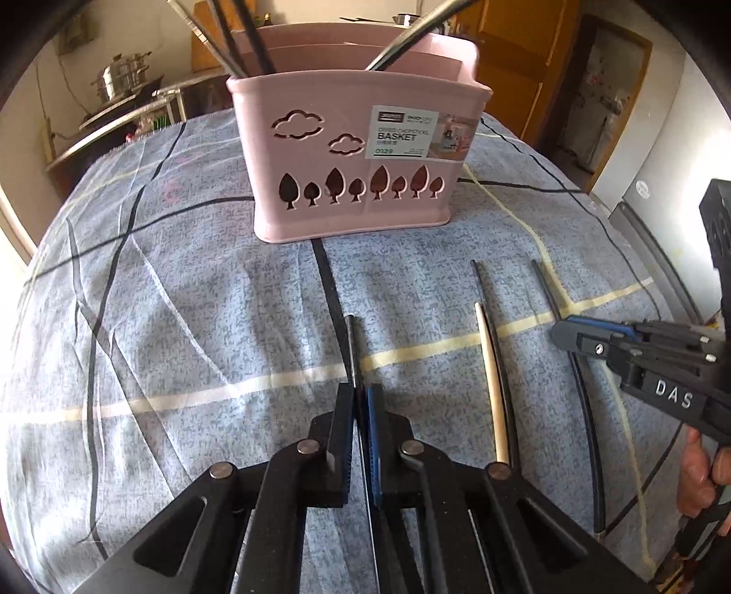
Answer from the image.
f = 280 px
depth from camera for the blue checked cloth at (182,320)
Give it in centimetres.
13.6 cm
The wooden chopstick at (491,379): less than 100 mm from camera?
No
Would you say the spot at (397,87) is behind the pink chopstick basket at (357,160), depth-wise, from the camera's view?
No
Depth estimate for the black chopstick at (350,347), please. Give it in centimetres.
13.9 cm
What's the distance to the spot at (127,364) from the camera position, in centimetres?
11.8 cm
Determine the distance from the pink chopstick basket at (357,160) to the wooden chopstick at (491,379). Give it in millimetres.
142 mm
